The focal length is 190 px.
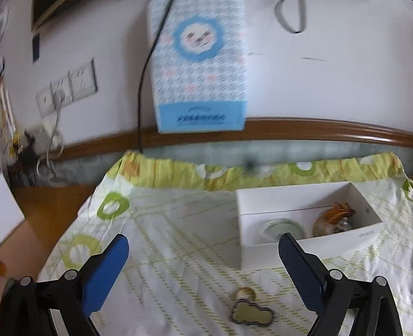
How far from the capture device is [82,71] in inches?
13.33

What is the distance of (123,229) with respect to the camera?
248 mm

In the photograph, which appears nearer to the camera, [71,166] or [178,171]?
[178,171]

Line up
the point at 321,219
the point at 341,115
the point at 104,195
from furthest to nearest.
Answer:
the point at 341,115
the point at 104,195
the point at 321,219

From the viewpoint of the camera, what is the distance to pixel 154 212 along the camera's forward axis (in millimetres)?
283

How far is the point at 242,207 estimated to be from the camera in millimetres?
252

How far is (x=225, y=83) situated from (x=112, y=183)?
0.255 metres

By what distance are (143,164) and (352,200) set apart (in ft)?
1.239

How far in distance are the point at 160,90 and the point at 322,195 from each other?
0.298m

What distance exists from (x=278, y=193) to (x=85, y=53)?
507 millimetres

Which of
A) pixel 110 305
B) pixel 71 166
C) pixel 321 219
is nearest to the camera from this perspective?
pixel 110 305

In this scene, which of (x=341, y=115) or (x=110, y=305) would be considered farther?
(x=341, y=115)

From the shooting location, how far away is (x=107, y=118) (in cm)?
39.1

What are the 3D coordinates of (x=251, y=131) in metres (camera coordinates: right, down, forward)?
(0.083, -0.069, 0.337)

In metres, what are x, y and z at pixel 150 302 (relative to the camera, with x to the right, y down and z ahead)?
(-0.057, 0.138, 0.150)

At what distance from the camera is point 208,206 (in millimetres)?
285

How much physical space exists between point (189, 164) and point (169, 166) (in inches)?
1.60

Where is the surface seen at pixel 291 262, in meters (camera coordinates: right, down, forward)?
(0.048, 0.051, 0.086)

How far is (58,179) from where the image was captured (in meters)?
0.428

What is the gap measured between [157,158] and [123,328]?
0.332 meters

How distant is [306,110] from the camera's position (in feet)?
1.102

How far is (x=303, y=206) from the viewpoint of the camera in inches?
9.69

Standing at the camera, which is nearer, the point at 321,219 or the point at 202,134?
the point at 321,219
